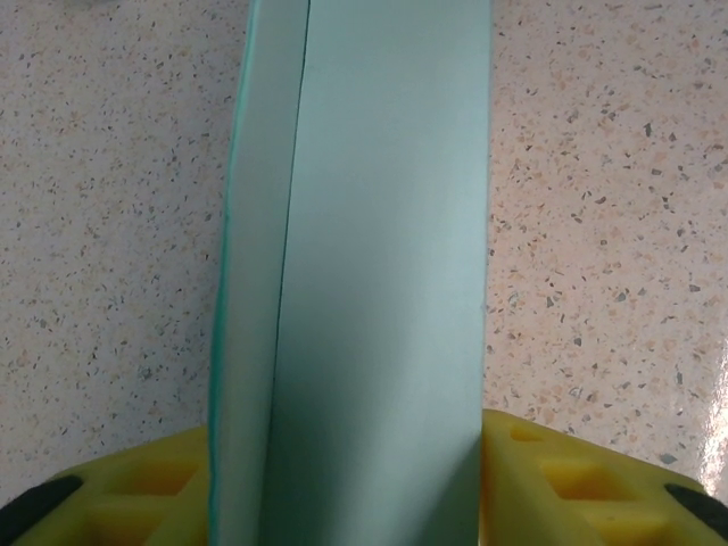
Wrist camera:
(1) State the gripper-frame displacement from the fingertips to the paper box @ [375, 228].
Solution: 0.1cm to the right; 4.3cm up; 1.0cm forward
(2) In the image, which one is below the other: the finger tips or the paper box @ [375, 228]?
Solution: the finger tips
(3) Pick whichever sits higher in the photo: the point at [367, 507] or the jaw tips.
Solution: the jaw tips
